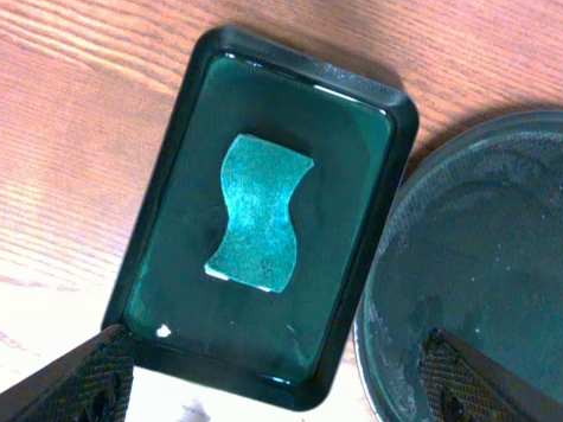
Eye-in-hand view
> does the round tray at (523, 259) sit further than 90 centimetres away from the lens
no
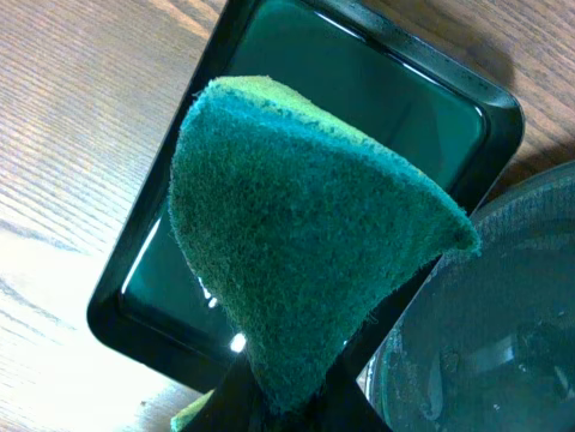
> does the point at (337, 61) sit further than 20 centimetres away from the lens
yes
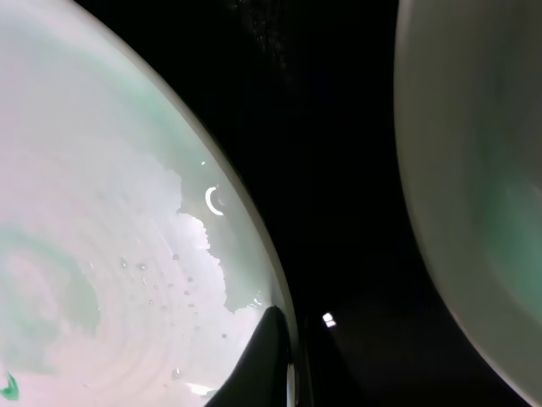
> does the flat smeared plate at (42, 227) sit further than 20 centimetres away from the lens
no
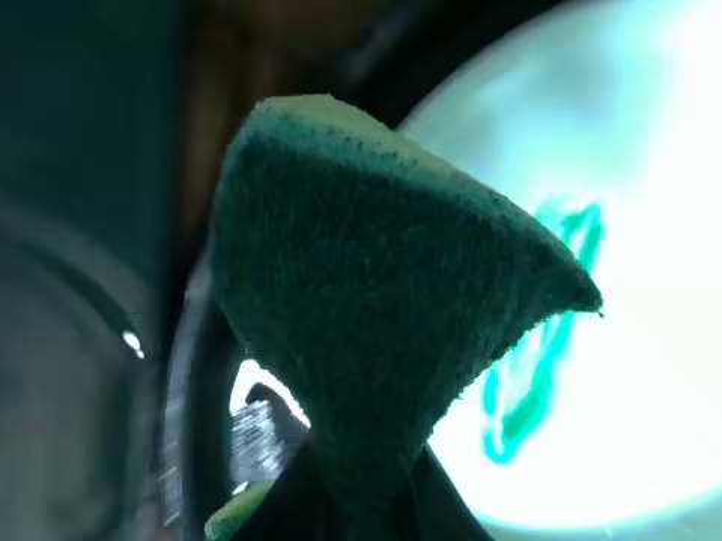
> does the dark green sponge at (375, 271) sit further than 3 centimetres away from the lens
yes
